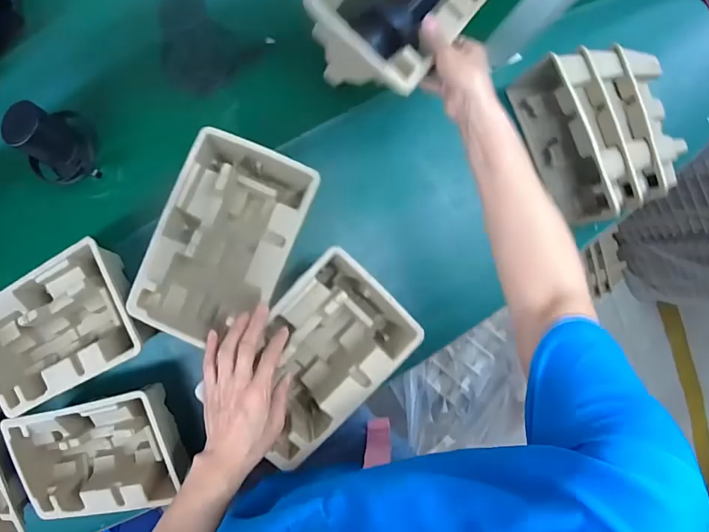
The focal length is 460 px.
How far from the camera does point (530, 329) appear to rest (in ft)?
1.174

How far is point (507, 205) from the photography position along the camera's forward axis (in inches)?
15.34

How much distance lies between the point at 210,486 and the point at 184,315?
221mm

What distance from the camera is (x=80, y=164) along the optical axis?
1.680ft

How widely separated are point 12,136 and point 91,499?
43.5 centimetres

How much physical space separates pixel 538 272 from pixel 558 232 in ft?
0.130

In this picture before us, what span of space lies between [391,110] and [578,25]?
0.443 metres

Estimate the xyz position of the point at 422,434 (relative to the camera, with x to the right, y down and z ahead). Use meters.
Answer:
(0.161, 0.390, 1.016)

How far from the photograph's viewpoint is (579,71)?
0.517m

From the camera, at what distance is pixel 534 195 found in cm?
38.1

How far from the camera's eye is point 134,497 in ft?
1.479

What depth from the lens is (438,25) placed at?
1.459 feet

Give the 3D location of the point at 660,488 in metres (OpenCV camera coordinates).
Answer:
(0.148, 0.106, 0.165)

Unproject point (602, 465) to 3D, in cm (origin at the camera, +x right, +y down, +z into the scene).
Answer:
(12.7, 10.1, 19.4)

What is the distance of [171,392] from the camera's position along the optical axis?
570 millimetres

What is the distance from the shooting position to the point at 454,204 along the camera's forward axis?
2.050 feet

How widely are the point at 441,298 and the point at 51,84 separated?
26.20 inches
